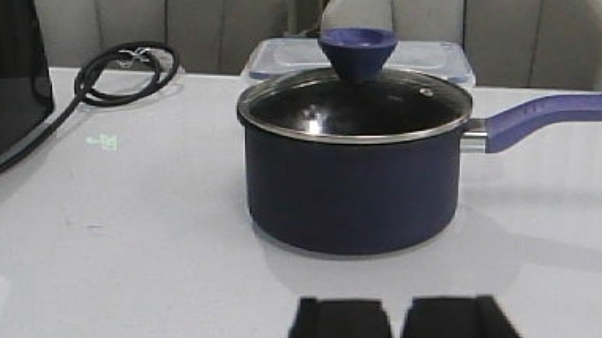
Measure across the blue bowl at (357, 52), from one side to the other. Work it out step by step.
True size ≈ 4.5 cm
Edges: (326, 54), (389, 54)
Apparent size = 389 - 326 = 63 px
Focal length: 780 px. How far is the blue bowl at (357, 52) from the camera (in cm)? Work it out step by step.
Depth = focal length * true size / apparent size = 780 * 4.5 / 63 = 55.7 cm
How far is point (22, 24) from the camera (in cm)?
70.0
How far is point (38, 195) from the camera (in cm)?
62.0
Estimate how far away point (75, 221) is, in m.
0.582
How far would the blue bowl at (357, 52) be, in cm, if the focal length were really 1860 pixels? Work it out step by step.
Depth = focal length * true size / apparent size = 1860 * 4.5 / 63 = 132.9 cm
